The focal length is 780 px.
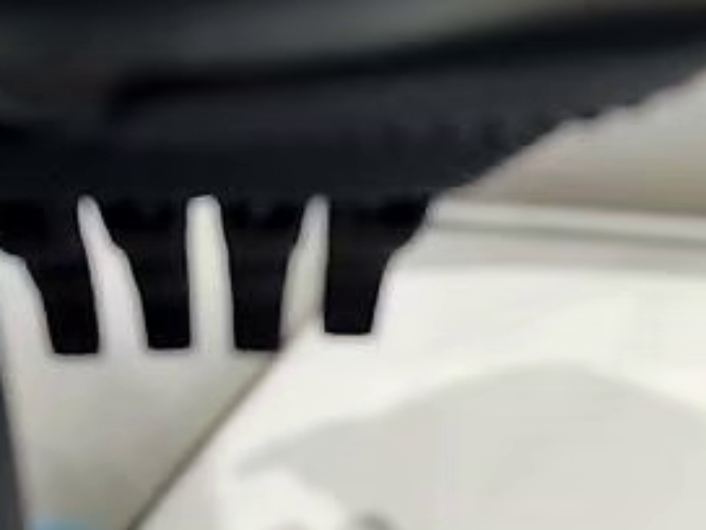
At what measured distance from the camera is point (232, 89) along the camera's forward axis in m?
0.062

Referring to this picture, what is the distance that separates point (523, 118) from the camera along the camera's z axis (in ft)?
0.232

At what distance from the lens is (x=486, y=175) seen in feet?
0.266

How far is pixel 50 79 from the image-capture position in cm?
5.3

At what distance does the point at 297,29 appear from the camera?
6.0 centimetres

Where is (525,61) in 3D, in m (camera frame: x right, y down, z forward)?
(0.013, -0.016, 0.068)

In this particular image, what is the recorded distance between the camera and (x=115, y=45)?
5.4cm

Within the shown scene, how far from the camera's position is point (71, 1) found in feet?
0.170

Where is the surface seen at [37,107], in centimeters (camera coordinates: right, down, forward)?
(-2.2, -1.1, 5.4)

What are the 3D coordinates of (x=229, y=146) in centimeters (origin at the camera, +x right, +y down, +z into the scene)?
(-1.0, -0.9, 6.3)

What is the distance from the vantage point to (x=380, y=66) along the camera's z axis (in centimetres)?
6.4

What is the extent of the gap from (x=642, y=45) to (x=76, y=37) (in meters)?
0.045

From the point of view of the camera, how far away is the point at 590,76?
0.069 meters
